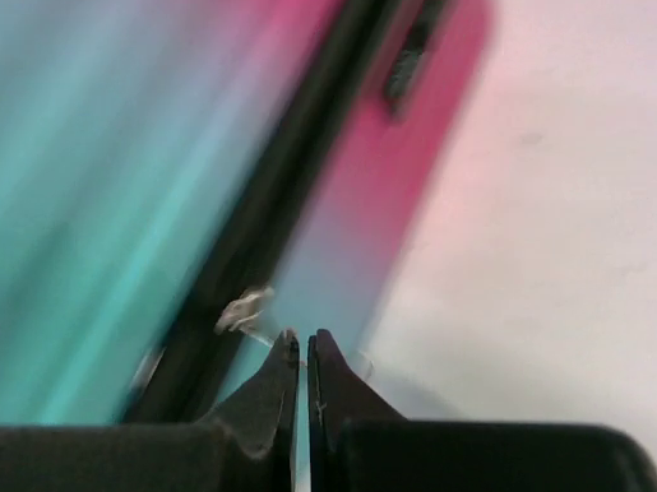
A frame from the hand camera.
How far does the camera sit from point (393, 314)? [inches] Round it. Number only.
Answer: 11
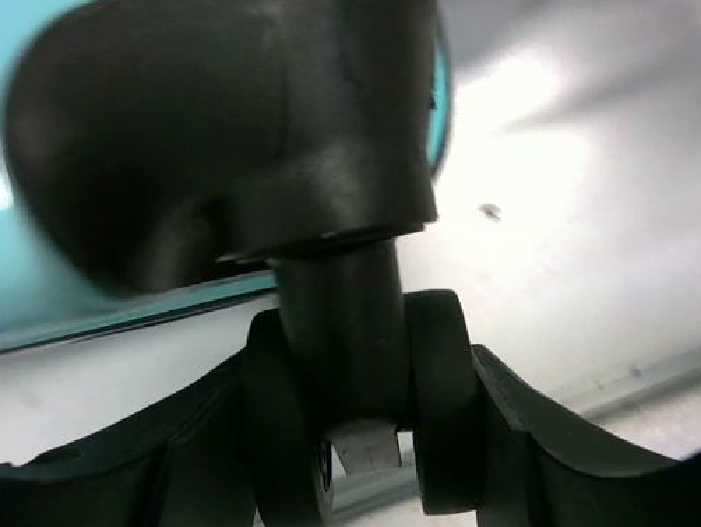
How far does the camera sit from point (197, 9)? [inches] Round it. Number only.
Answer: 4
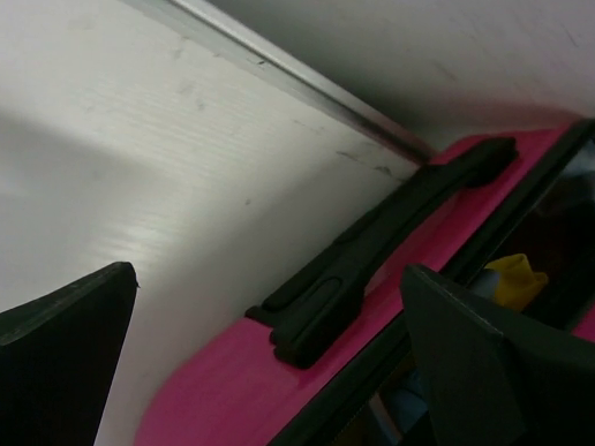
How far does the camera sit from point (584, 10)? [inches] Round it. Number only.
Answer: 9
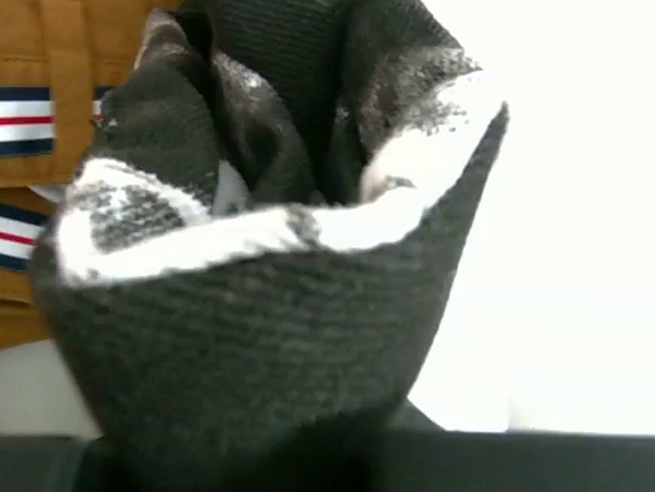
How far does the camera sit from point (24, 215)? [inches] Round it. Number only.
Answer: 6
